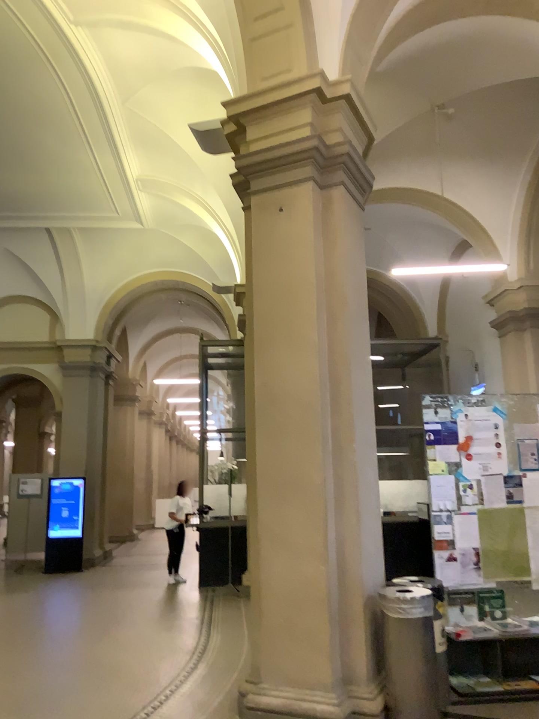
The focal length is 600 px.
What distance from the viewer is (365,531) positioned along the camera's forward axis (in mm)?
4469

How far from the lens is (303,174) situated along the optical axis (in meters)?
4.75

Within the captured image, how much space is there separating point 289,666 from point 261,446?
1.51 m

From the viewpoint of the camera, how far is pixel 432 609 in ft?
13.2

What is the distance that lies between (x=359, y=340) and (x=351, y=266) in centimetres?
63

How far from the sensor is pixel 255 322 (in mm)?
4734

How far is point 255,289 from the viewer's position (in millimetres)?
4750

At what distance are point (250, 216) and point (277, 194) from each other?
0.97 ft

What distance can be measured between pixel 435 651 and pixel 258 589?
1.27m

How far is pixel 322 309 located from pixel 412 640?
2372 millimetres

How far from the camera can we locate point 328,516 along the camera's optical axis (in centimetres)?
418

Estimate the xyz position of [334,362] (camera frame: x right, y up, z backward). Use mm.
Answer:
(488, -37, -4594)

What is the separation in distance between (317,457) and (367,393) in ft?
2.58

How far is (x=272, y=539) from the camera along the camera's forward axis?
4309 millimetres

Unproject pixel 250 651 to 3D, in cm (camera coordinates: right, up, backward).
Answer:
(-15, -216, -438)

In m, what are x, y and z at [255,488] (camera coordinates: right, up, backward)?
(-0.11, -0.99, -4.53)

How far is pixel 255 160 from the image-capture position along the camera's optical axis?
15.8 feet

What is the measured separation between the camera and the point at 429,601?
4.05 metres
